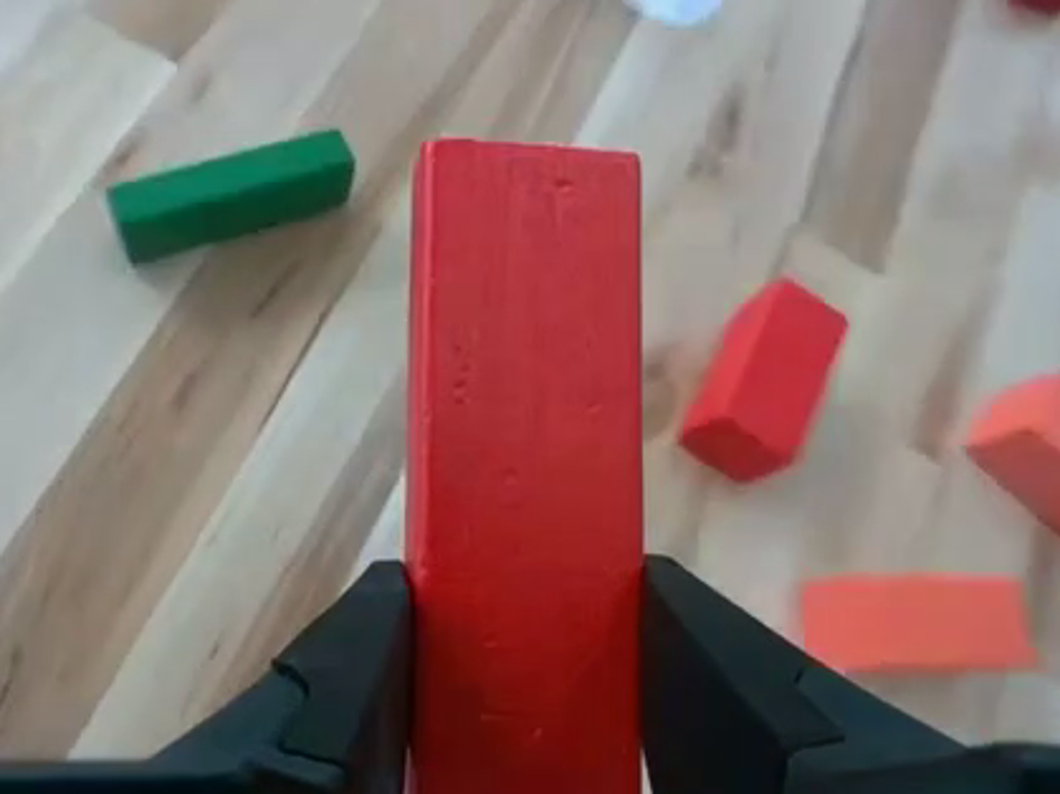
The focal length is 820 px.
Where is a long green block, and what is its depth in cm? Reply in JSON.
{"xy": [201, 203], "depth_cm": 24.0}
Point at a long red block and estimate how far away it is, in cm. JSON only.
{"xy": [527, 274], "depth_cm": 10.1}
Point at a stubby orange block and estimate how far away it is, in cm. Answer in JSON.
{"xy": [1056, 451], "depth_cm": 28.2}
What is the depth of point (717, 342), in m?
0.29
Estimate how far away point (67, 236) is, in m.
0.25
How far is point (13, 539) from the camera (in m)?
0.22
